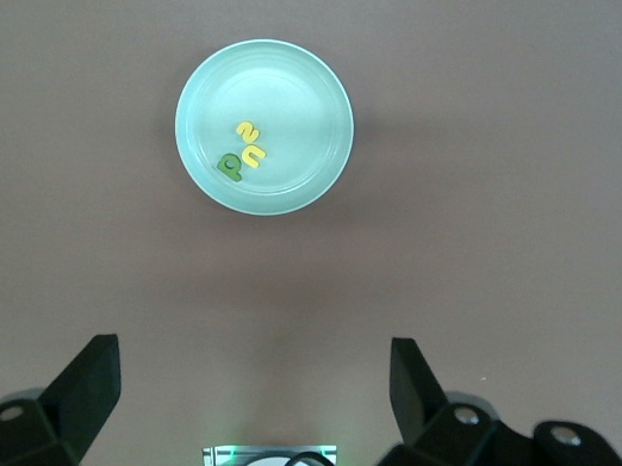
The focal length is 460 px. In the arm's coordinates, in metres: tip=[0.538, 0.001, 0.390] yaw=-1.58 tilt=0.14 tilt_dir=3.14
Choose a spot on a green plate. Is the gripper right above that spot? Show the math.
Green plate: pixel (305, 91)
Spot straight below the gripper: (276, 148)
Offset right in the picture ≈ 0.034 m
Offset up in the picture ≈ 0.066 m
Picture right, in the arm's axes = (cos(yaw), sin(yaw)) = (cos(-1.58), sin(-1.58)) = (-0.009, -1.000)
Picture up, in the arm's axes = (-sin(yaw), cos(yaw)) = (1.000, -0.009)
Move = offset right · picture right + offset up · picture up = 0.034 · (-0.009, -1.000) + 0.066 · (1.000, -0.009) = (0.066, -0.035) m
New position = tip + move = (0.538, 0.001) + (0.066, -0.035) = (0.604, -0.034) m
Distance to move = √(0.066² + (-0.035)²) = 0.075 m
Lined up (within 0.02 m)? 0.075 ≥ 0.02, so no
